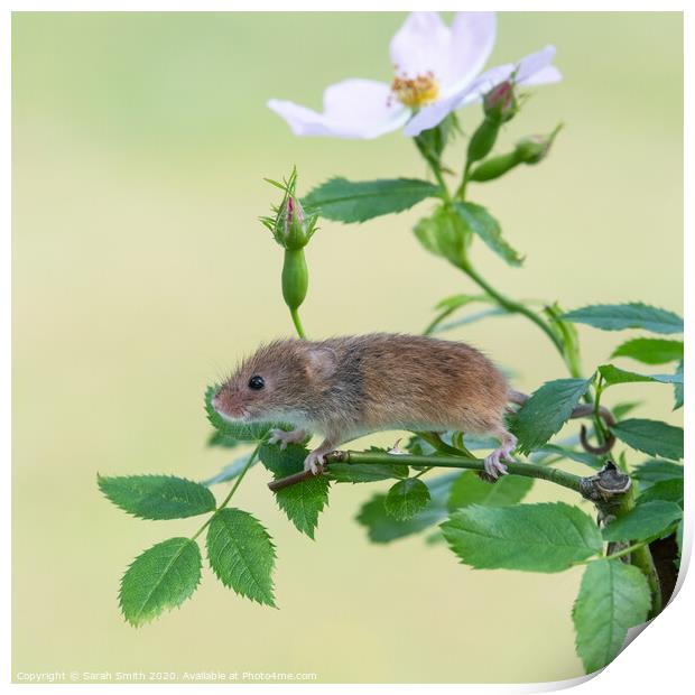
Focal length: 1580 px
camera depth of the rose petal at (346, 111) - 14 in
est. distance the rose petal at (346, 111) to the harvest mouse at (373, 390) - 3 in
the green leaf at (522, 536) range from camera - 10 in
distance from camera to the plant branch at (436, 463) - 10 in
depth of the harvest mouse - 11 in
camera-nearest of the point at (267, 122) and the point at (259, 574) - The point at (259, 574)
the point at (242, 367) observed depth - 11 in
the point at (48, 37) observed depth - 13 in
